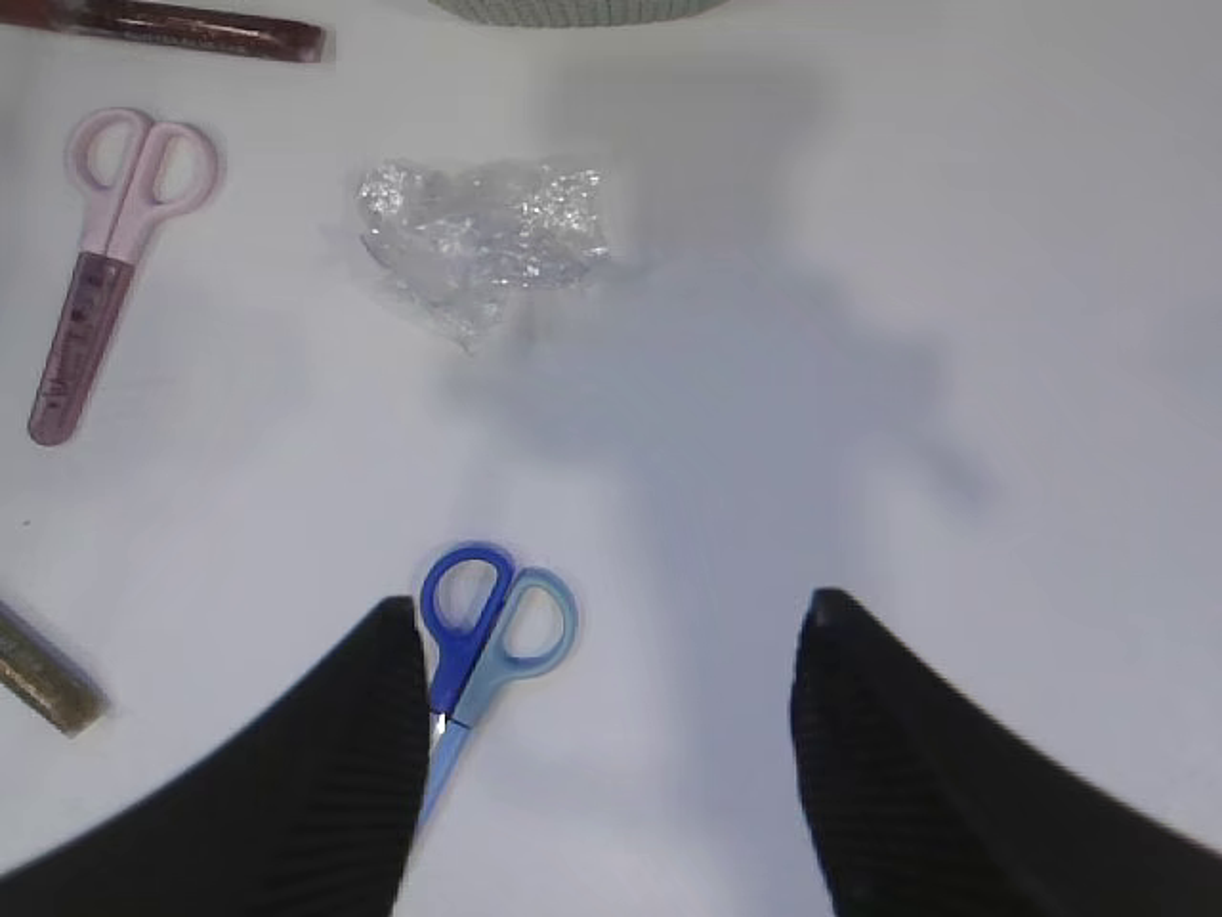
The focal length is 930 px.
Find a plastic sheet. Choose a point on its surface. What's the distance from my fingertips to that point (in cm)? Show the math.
Where the fingertips would meet: pixel (606, 618), depth: about 12.1 cm
Plastic sheet: pixel (480, 237), depth: about 33.0 cm
Ahead = object depth - fingertip depth = 33.0 - 12.1 = 20.9 cm
Right of the fingertips: about -4.6 cm
Down from the fingertips: about -9.0 cm
Straight-line distance = sqrt(ahead^2 + right^2 + down^2) = sqrt(20.9^2 + (-4.6)^2 + (-9.0)^2) = 23.2 cm
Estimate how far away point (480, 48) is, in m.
0.34
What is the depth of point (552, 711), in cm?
31.2
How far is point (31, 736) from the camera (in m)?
0.32
